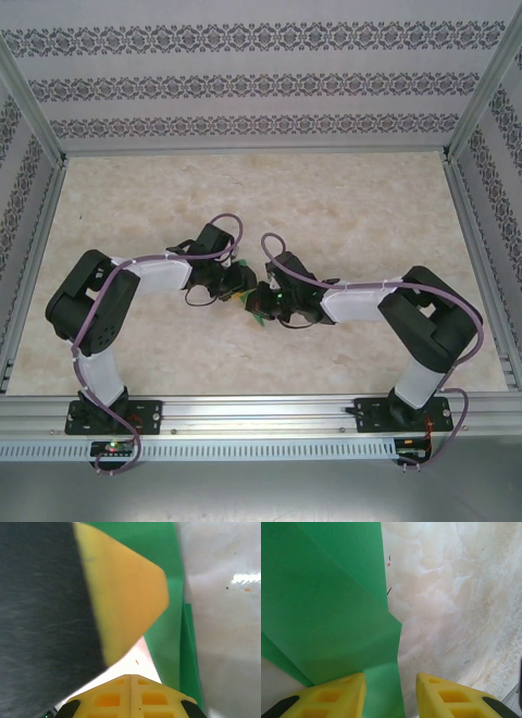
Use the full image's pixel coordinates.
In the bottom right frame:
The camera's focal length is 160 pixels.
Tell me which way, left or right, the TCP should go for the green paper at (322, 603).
Left
